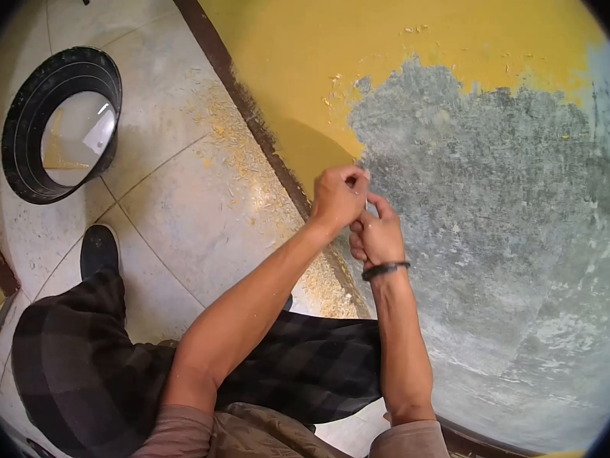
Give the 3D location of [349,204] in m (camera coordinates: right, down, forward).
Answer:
(0.060, -0.033, 0.315)

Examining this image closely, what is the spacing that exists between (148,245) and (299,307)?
0.486 metres

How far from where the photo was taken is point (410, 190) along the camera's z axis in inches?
13.59

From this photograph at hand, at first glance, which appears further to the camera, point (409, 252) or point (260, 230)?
point (260, 230)

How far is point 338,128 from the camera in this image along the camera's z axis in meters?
0.367

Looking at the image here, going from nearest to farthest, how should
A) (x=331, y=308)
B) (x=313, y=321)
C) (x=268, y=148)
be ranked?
(x=313, y=321) < (x=268, y=148) < (x=331, y=308)

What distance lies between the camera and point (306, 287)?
2.427ft

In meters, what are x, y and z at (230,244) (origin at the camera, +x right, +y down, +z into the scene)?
(-0.190, 0.040, 0.579)

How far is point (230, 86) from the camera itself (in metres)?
0.478

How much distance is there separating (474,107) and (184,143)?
554 millimetres

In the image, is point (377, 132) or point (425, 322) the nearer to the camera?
point (377, 132)

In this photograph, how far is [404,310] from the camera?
0.892 feet

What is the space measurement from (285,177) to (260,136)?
0.419ft

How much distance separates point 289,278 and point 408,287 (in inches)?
5.91

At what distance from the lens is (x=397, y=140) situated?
0.301 m

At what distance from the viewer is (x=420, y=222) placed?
37.2 cm

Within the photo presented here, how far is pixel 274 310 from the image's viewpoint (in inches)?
10.97

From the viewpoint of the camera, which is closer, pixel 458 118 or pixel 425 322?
pixel 458 118

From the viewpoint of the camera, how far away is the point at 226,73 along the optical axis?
45.8 centimetres

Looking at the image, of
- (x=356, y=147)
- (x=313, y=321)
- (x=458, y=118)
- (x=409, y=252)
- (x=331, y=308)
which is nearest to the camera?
(x=458, y=118)

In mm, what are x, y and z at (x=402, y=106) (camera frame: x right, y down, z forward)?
(127, -160, 257)

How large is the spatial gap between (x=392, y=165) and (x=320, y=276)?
0.508 m

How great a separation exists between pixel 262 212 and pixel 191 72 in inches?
16.74
